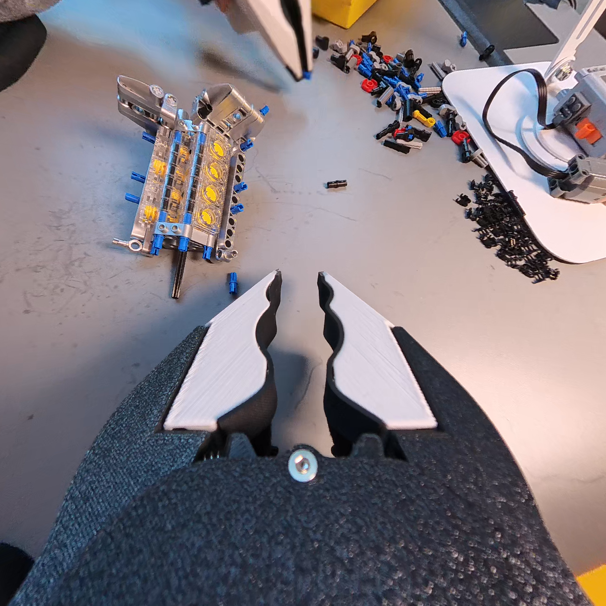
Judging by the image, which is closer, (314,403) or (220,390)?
(220,390)

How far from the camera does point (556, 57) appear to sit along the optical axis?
0.770 ft

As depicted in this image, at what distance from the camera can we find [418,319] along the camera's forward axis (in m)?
0.18

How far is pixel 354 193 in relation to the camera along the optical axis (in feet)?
0.69

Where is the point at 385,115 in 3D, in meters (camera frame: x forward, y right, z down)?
(0.241, 0.079, -0.178)

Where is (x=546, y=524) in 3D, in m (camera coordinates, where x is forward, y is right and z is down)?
(0.143, 0.137, 0.124)

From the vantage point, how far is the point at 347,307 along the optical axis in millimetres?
107

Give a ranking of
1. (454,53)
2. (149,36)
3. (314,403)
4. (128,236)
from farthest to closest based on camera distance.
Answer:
(454,53)
(149,36)
(128,236)
(314,403)

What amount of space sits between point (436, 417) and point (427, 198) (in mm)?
201

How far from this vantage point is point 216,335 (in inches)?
3.59

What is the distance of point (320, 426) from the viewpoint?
5.96 inches

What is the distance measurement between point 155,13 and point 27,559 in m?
0.45

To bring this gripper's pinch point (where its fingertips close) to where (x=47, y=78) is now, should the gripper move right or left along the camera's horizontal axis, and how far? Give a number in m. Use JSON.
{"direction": "left", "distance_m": 0.227}

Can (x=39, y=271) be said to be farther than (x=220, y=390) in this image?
Yes

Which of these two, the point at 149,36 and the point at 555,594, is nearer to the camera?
the point at 555,594

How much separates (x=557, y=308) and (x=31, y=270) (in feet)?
1.21

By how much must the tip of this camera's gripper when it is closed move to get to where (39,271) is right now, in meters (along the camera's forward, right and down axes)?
(0.017, -0.175, -0.006)

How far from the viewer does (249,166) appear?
0.21m

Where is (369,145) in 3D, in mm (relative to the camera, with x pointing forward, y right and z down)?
(228, 59, -141)

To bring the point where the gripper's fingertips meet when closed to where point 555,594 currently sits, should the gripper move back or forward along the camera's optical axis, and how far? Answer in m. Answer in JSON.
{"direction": "back", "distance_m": 0.113}

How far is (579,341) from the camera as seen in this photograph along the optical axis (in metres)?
0.18

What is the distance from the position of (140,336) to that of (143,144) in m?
0.16

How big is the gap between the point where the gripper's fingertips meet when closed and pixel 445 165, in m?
0.18

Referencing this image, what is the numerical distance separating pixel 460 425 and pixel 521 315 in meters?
0.17

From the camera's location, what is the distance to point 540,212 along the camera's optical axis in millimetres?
210

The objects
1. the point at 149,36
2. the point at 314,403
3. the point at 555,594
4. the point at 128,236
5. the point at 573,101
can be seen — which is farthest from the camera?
the point at 149,36

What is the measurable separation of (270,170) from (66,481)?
239 mm
